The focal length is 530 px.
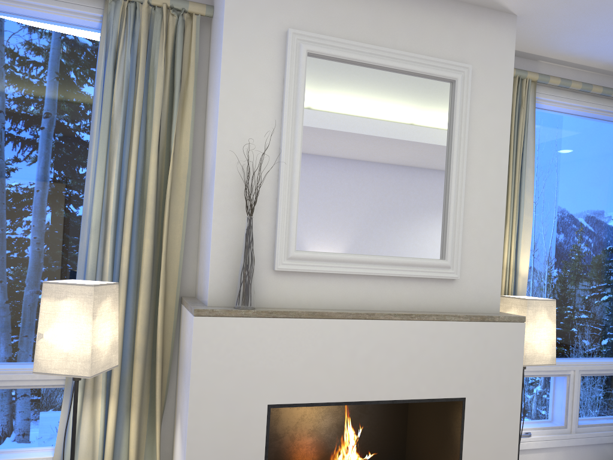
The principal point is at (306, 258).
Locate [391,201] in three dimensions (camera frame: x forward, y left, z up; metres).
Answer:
(2.23, -0.36, 0.24)

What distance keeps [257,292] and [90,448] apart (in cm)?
96

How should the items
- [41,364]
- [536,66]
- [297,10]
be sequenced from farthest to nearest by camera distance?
1. [536,66]
2. [297,10]
3. [41,364]

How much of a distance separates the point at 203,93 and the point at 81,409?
1443 millimetres

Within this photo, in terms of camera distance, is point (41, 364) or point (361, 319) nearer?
point (41, 364)

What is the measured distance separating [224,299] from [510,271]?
1.62 meters

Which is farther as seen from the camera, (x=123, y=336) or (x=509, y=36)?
(x=509, y=36)

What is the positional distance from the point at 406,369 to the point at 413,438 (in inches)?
25.7

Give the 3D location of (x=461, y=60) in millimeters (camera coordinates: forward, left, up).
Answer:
(2337, -682, 871)

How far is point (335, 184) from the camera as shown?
2.15 m

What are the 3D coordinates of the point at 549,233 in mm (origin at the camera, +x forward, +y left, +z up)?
(3095, -1421, 144)

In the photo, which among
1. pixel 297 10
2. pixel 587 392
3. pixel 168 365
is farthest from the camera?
pixel 587 392

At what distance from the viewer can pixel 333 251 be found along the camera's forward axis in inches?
84.8

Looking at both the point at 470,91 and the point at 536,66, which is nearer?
the point at 470,91

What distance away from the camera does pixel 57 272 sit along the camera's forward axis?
2.26 m

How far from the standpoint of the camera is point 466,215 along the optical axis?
2.36 metres

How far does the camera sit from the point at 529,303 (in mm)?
2508

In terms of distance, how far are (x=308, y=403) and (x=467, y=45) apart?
1.68m

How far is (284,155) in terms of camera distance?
2054 mm

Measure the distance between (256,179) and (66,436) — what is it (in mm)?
1291

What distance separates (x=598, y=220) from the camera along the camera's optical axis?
10.5ft

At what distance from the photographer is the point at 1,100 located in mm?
2179

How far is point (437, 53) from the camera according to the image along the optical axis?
90.5 inches
